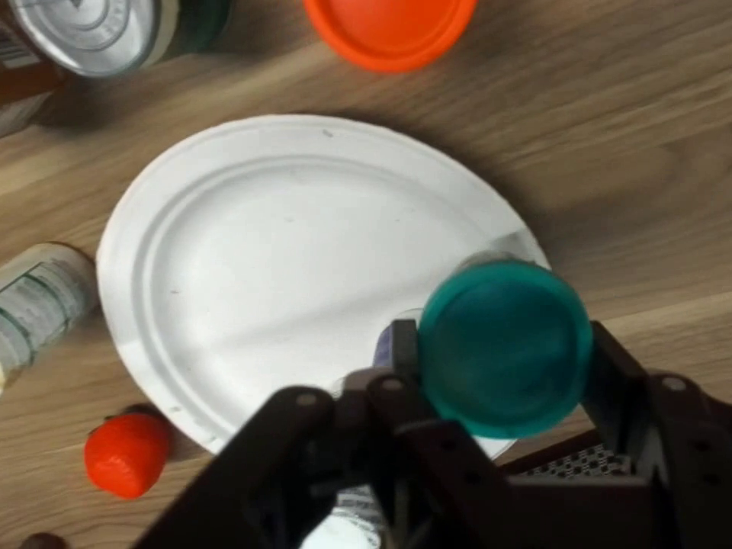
Q1. Need depth of the teal-topped jar seen at x=508, y=340 from the camera. Answer in cm. Round it. Format: JSON
A1. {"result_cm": 16}

Q2. Need depth of the white plate seen at x=271, y=252 from the camera. Answer in cm. Round it. Format: JSON
A2. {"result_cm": 27}

Q3. Need depth of the point at x=640, y=155 from the camera. Answer in cm. Round it. Format: JSON
A3. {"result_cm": 22}

Q4. Need depth of the point at x=496, y=234 from the camera. Answer in cm. Round it. Format: JSON
A4. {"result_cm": 23}

Q5. Need depth of the point at x=293, y=240 from the camera. Answer in cm. Round it. Format: JSON
A5. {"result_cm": 26}

Q6. Need depth of the point at x=226, y=33 from the camera. Answer in cm. Round it. Format: JSON
A6. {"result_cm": 23}

Q7. Give me the depth of the point at x=585, y=468. Answer in cm. Round it. Format: JSON
A7. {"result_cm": 27}

